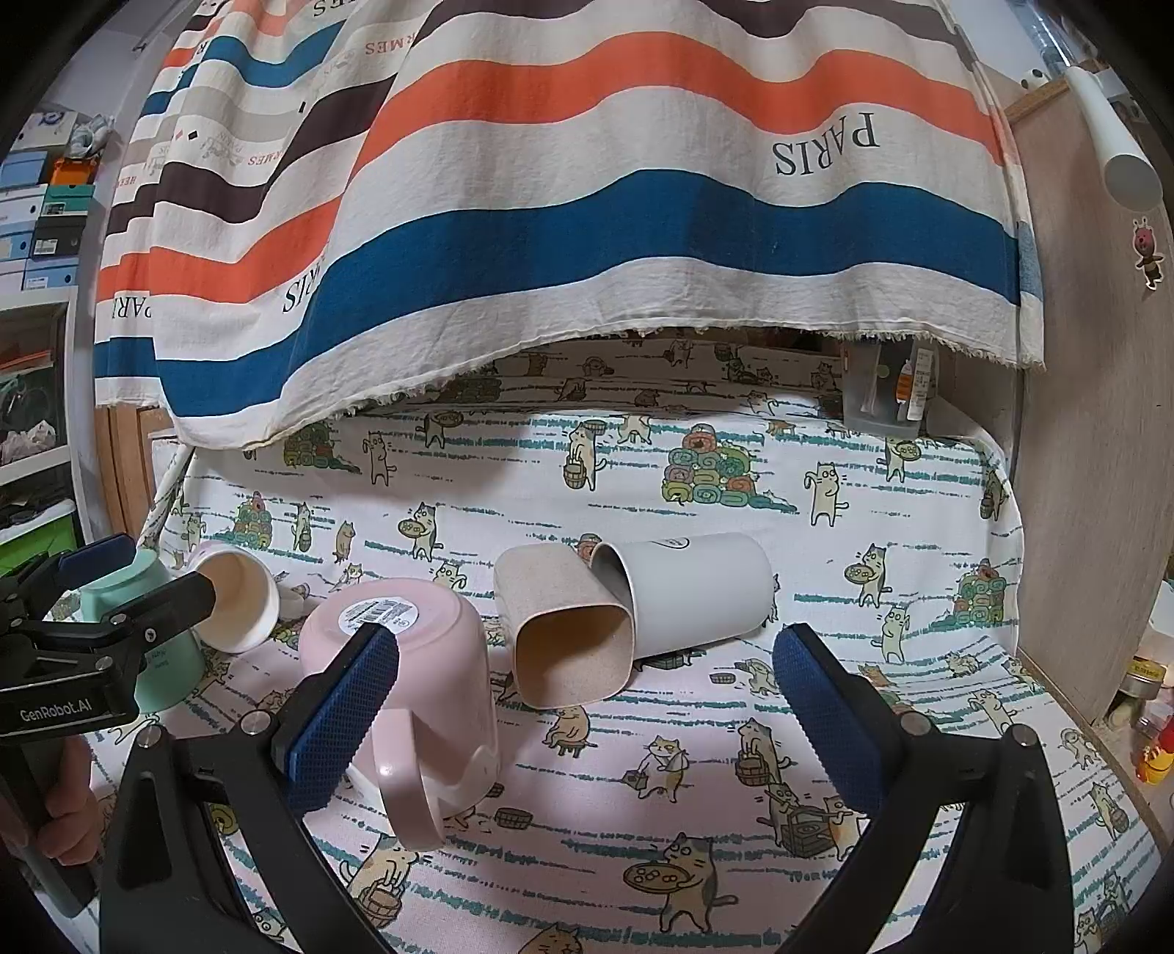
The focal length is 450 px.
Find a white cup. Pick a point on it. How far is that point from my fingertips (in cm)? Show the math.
Where the fingertips would meet: pixel (591, 619), depth ≈ 12.9 cm
White cup: pixel (690, 591), depth ≈ 26.7 cm
Forward = object depth − fingertip depth = 26.7 − 12.9 = 13.8 cm
Right of the fingertips ≈ 6.2 cm
Down from the fingertips ≈ 2.2 cm
Total distance = √(forward² + right² + down²) = √(13.8² + 6.2² + 2.2²) = 15.3 cm
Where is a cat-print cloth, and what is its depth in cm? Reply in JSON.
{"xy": [674, 813], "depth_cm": 16.7}
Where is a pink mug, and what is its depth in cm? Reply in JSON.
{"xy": [454, 740], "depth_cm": 15.5}
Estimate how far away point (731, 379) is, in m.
0.469
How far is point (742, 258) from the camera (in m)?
0.292
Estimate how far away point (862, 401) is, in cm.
31.8
